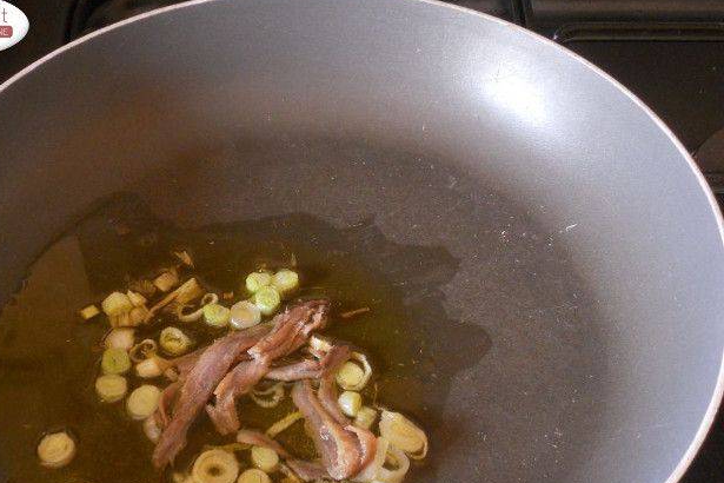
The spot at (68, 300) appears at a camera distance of 18 in.
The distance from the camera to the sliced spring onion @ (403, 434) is 17 in.
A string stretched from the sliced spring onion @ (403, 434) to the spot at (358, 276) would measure 3 in.
